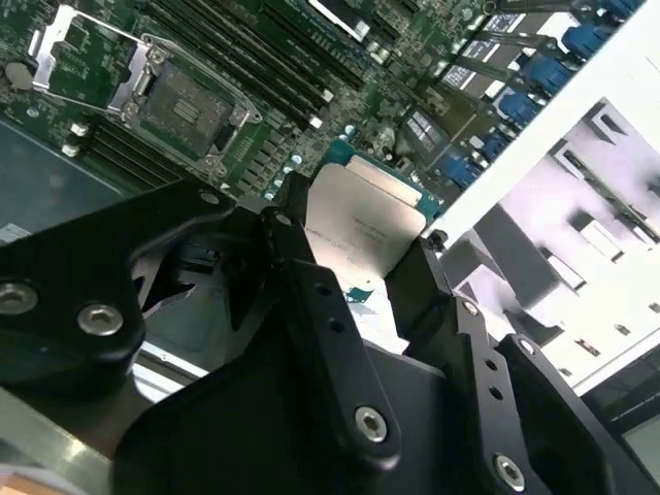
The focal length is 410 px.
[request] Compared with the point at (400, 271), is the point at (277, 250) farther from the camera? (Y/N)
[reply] N
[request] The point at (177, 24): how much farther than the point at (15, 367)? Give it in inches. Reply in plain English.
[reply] 9.4 inches behind.
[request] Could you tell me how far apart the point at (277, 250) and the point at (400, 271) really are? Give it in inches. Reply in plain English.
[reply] 2.6 inches or so.
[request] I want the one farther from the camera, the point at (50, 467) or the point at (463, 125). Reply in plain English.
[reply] That's the point at (463, 125).
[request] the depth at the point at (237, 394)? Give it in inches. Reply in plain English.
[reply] It's 2.6 inches away.
